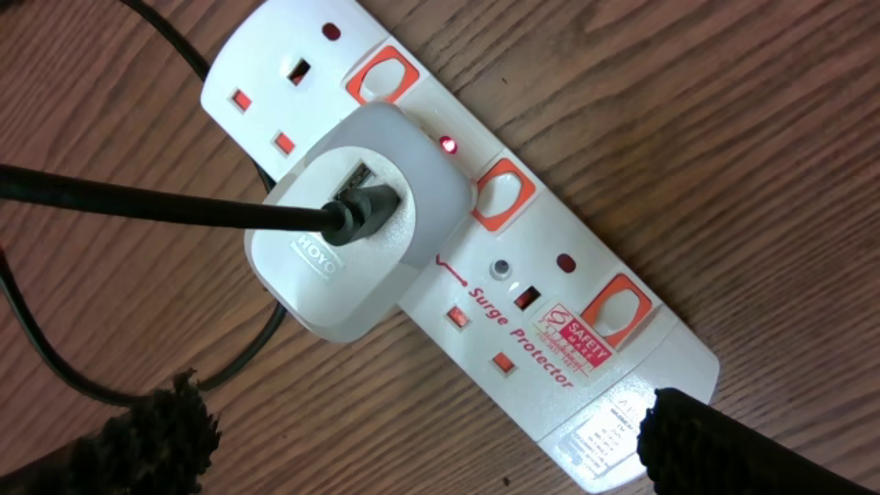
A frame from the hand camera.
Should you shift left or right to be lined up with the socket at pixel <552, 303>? right
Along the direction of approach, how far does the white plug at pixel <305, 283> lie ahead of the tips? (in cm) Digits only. 3.8
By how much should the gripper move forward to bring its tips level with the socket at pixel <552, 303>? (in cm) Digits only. 5.3
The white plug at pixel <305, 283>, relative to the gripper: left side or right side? left
